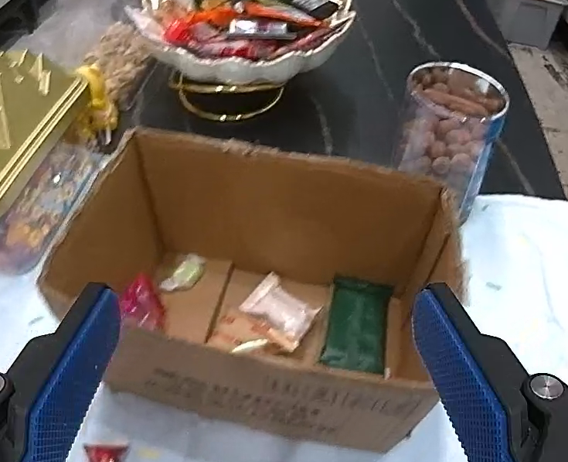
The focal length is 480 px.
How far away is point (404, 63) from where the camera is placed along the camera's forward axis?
66.9 centimetres

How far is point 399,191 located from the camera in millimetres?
316

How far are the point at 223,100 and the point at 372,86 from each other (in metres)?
0.206

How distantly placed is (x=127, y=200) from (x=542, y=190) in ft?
1.502

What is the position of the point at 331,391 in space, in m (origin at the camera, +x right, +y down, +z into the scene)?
(0.025, 0.083, 0.235)

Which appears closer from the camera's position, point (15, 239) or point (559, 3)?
point (15, 239)

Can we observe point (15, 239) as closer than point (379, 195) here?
No

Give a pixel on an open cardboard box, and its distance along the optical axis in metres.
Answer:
[260, 197], 0.349 metres

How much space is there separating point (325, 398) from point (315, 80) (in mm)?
493

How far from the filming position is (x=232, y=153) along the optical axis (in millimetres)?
323

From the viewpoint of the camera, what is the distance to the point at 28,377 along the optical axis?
0.079 m

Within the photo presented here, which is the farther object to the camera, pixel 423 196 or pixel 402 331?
pixel 402 331

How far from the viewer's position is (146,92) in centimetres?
61.2

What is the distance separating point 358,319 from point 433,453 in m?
0.126

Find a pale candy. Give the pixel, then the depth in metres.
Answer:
(182, 271), 0.410 metres

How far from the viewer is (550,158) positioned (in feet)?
1.789

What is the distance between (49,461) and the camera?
73 millimetres

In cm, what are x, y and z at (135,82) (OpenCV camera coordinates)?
(-20.6, -20.1, 61.3)

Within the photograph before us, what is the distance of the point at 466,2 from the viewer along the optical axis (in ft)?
2.737

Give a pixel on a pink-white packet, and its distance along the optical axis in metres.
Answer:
(279,309), 0.377 metres

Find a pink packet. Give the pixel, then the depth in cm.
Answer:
[140, 302], 34.6 cm
